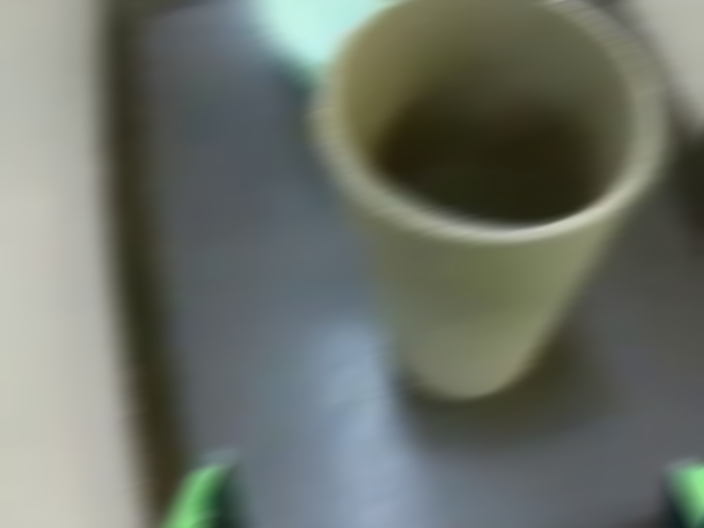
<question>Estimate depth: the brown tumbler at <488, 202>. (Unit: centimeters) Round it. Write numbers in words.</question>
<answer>Twenty-nine centimetres.</answer>
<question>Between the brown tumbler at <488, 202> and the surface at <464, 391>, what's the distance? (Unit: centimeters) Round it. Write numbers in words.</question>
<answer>Eight centimetres.</answer>
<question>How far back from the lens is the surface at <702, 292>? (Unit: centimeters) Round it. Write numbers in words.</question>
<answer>Thirty-three centimetres.</answer>
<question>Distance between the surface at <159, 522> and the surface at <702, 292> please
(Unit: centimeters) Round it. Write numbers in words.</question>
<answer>Twenty-six centimetres.</answer>
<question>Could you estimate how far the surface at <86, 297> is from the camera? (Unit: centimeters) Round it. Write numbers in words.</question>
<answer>Thirty-six centimetres.</answer>
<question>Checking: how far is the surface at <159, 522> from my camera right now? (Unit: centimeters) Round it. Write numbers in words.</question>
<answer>Twenty-nine centimetres.</answer>
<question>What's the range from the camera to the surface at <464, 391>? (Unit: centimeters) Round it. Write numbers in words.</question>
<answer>Thirty-one centimetres.</answer>
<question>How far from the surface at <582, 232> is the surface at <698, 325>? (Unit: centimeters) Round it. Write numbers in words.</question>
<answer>Eighteen centimetres.</answer>
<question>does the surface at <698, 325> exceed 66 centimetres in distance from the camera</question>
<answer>No.</answer>
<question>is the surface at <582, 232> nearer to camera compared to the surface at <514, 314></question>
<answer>Yes.</answer>
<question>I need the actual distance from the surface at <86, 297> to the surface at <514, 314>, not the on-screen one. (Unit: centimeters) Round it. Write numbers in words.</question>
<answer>Twenty-three centimetres.</answer>
